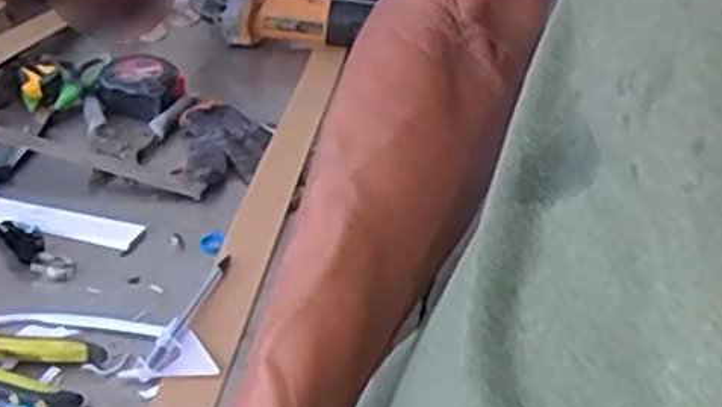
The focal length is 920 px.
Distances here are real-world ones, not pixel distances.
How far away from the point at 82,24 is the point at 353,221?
2.916 ft

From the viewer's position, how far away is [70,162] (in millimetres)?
820

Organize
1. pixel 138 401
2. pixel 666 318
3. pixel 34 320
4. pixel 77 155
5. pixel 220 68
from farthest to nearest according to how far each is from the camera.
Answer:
pixel 220 68 → pixel 77 155 → pixel 34 320 → pixel 138 401 → pixel 666 318

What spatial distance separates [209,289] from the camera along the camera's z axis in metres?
0.663

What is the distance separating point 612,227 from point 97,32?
101.8 centimetres

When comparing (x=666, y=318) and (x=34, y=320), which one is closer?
(x=666, y=318)

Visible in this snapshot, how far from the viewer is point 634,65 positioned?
23.0 centimetres

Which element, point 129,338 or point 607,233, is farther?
point 129,338

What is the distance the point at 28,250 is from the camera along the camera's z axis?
69.1 cm

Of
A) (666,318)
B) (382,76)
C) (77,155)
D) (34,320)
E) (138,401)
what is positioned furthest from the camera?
(77,155)

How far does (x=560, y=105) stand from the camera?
308 millimetres

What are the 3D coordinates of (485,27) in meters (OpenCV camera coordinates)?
(0.052, -0.075, 0.401)

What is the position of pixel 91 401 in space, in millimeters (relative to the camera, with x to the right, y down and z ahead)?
(-168, 124, 564)

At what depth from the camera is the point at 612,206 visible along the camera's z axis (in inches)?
10.38

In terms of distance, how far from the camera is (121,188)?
0.798m

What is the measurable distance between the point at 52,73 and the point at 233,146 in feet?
0.752

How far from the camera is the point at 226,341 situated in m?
0.620

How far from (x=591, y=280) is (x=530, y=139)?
6.0 centimetres

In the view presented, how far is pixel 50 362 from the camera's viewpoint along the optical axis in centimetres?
58.9

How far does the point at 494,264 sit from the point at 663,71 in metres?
0.087

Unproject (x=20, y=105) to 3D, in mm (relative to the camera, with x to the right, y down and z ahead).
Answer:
(-360, -104, 936)

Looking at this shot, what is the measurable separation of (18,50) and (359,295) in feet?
2.452

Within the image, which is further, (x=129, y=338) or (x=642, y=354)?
(x=129, y=338)
